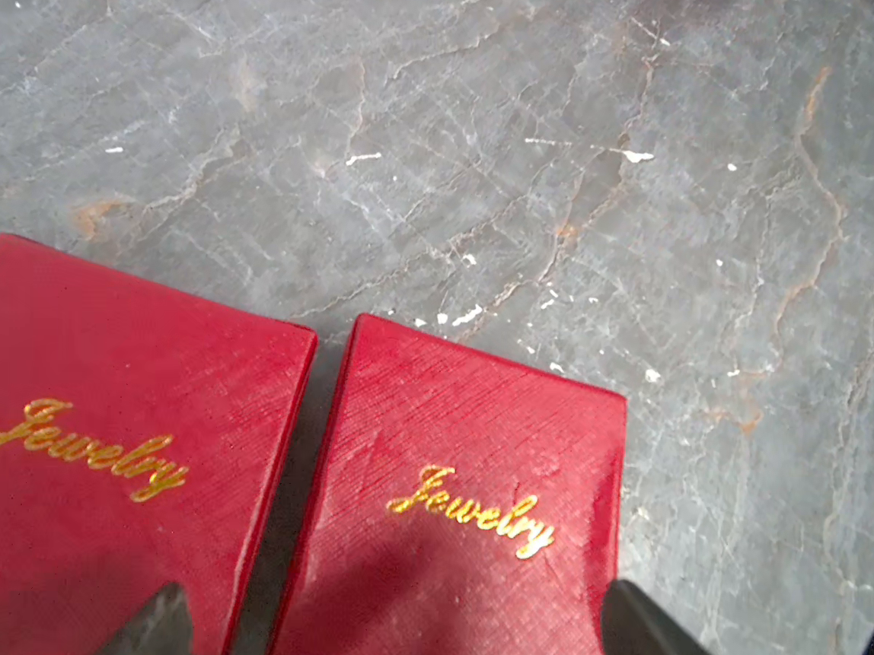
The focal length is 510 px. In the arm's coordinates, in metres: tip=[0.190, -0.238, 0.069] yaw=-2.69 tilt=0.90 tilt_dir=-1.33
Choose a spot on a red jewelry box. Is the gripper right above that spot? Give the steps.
Red jewelry box: pixel (66, 478)
Going straight down, the gripper lands at: (363, 587)
Gap right in the picture ~ -0.069 m
Gap up in the picture ~ 0.021 m
Picture right, in the arm's axes = (cos(yaw), sin(yaw)) = (cos(-2.69), sin(-2.69)) = (-0.900, -0.436)
Picture up, in the arm's axes = (-sin(yaw), cos(yaw)) = (0.436, -0.900)
Move = gap right * picture right + gap up * picture up = -0.069 * (-0.900, -0.436) + 0.021 * (0.436, -0.900) = (0.071, 0.011) m
Goal = tip + move = (0.190, -0.238) + (0.071, 0.011) = (0.261, -0.227) m
Distance to move = sqrt(0.071**2 + 0.011**2) = 0.072 m
Lined up (within 0.02 m)? 0.072 >= 0.02, so no
